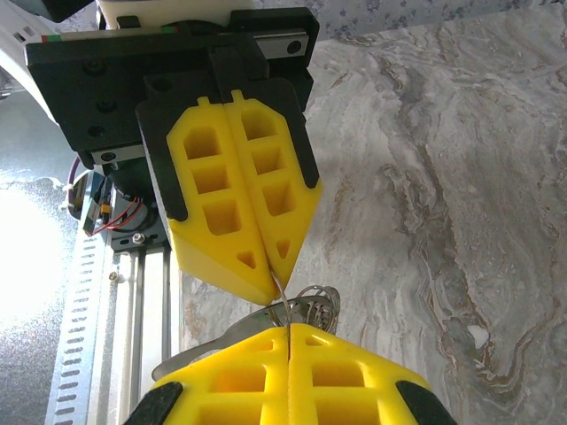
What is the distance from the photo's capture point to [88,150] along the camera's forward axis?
0.140m

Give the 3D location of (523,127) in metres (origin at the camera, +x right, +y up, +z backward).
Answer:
(0.329, 0.118, -0.473)

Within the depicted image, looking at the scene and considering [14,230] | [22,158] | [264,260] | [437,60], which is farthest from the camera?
[437,60]

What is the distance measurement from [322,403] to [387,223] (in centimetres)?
36.8

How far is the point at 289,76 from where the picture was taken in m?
0.158

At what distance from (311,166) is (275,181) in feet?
0.047

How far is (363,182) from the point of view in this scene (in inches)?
17.39

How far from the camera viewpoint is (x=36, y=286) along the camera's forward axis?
39.6 centimetres

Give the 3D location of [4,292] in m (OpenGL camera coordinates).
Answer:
(-0.322, -0.092, -0.394)

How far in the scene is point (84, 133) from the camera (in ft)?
0.412

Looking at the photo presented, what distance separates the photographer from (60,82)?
0.350 feet

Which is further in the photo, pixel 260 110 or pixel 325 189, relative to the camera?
pixel 325 189

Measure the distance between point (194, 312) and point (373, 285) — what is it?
193 mm

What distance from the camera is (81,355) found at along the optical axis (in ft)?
1.153

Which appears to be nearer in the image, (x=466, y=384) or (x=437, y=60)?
(x=466, y=384)

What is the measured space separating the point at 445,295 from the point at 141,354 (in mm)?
318

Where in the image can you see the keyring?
(314,306)

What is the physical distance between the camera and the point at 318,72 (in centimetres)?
56.5
